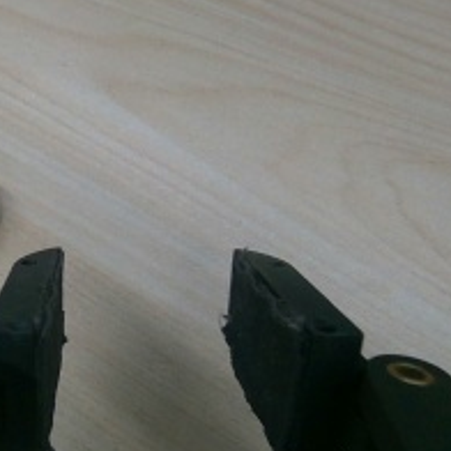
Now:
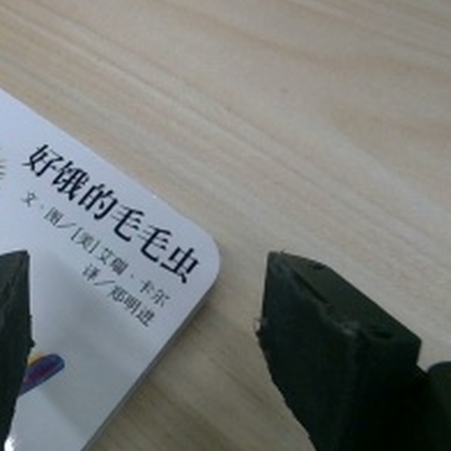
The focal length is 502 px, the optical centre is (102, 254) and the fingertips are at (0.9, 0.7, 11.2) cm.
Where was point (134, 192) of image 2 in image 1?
out of view
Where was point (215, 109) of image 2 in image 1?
[3, 80]
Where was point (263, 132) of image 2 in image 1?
[43, 97]
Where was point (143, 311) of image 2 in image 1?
out of view
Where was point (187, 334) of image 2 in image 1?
out of view
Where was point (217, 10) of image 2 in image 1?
[13, 3]
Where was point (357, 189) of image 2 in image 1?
[118, 138]
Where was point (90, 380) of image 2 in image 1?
out of view
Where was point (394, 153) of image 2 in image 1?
[148, 108]
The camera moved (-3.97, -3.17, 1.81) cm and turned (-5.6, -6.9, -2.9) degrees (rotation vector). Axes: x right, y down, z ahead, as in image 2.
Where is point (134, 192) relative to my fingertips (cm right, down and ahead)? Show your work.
Match in image 1: out of view, so can't triangulate
Depth by eye ≈ 12.4 cm
Right of the camera = (x − centre x) × depth ÷ focal length = (134 − 102) × 12.4 ÷ 502 = 0.8 cm
Down from the camera = (y − centre y) × depth ÷ focal length = (192 − 254) × 12.4 ÷ 502 = -1.5 cm
From the fingertips = (right, down, depth) − fingertips = (0.8, -1.5, 12.4) − (0.9, 0.7, 11.2) = (-0.1, -2.2, 1.2) cm
Between the fingers? no
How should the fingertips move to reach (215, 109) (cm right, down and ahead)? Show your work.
Match in image 1: (3, 80)
Lens distortion: small
Without the rotation = (3, 80) rotated by (5.6, 6.9, 2.9) degrees = (72, 23)
Parallax in x = 72 − 215 = -143 px
Pixels from centre = 72 − 102 = -30 px
Depth = (focal length × move right − pixels from centre × move ahead) ÷ parallax = (502 × (-3.97) − (-30) × 1.81) ÷ (-143) = (-1992.94 − (-54.3)) ÷ (-143) = -1938.64 ÷ (-143) = 13.6 cm
Right of the camera = (x − centre x) × depth ÷ focal length = (215 − 102) × 13.6 ÷ 502 = 3.1 cm
Down from the camera = (y − centre y) × depth ÷ focal length = (109 − 254) × 13.6 ÷ 502 = -3.9 cm
From the fingertips = (right, down, depth) − fingertips = (3.1, -3.9, 13.6) − (0.9, 0.7, 11.2) = (2.2, -4.6, 2.4) cm
Between the fingers? no
